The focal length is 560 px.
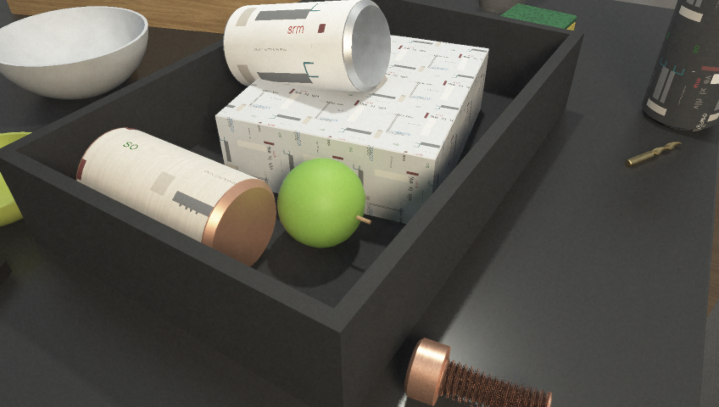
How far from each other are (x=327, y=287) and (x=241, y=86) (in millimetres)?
238

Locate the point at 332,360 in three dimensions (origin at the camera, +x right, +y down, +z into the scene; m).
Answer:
(-0.012, 0.071, 0.253)

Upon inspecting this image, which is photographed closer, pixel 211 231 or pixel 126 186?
pixel 211 231

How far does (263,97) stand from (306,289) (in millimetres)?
157

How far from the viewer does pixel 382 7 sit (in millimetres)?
569

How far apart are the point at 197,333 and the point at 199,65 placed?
0.233m

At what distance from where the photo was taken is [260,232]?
1.180 ft

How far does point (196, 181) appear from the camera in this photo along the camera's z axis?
0.332m

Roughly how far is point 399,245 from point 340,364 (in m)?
0.065

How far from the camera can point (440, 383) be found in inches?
11.00

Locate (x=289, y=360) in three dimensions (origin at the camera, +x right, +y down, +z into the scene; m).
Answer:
(-0.035, 0.078, 0.277)

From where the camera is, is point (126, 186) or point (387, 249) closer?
point (387, 249)

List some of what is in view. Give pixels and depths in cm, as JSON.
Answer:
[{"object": "box", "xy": [367, 127], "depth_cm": 38.8}, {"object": "can", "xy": [309, 44], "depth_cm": 40.2}, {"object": "bolt", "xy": [455, 381], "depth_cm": 28.0}]

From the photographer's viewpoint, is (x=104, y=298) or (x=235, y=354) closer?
(x=235, y=354)

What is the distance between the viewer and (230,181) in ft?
1.088

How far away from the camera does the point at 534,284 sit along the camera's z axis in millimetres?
358

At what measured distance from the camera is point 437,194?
0.310m

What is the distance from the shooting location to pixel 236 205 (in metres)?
0.329
